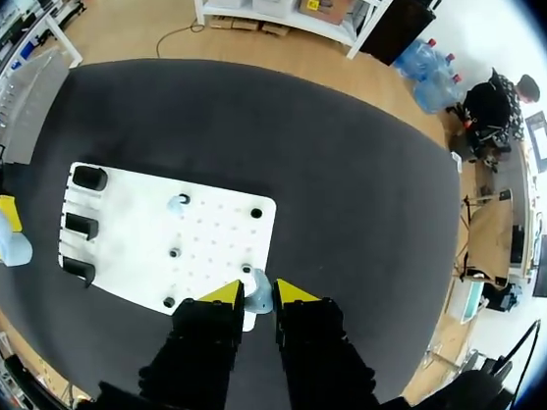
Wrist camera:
Measure point (x=135, y=234) to the board among black pegs at (x=255, y=214), straight line.
(1) 14.4 centimeters (2) 8.5 centimeters (3) 3.0 centimeters (4) 5.0 centimeters
(1)
What is the true 3D distance from point (x=340, y=108) to point (x=136, y=72)?
(1) 32.2 centimeters (2) 16.4 centimeters
(1)
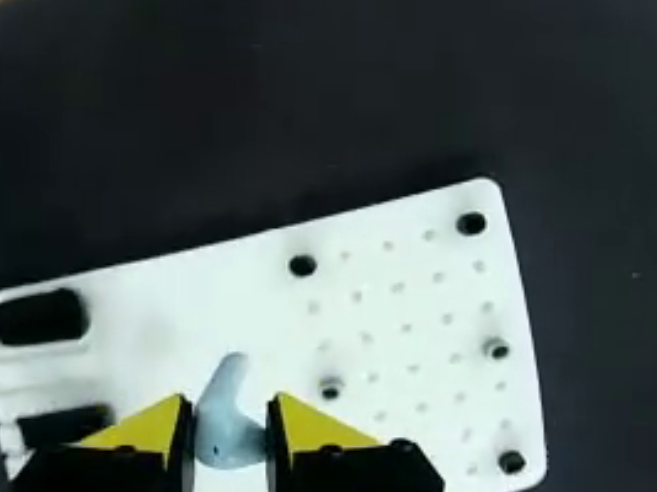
Measure point (x=306, y=424) to point (x=601, y=97), straight line.
(1) 53.1 centimeters (2) 35.2 centimeters (3) 15.4 centimeters (4) 23.3 centimeters
(4)
What is the true 3D distance from point (x=33, y=188) to point (x=99, y=244)?
(1) 9.4 centimeters (2) 3.3 centimeters (3) 5.6 centimeters
(3)
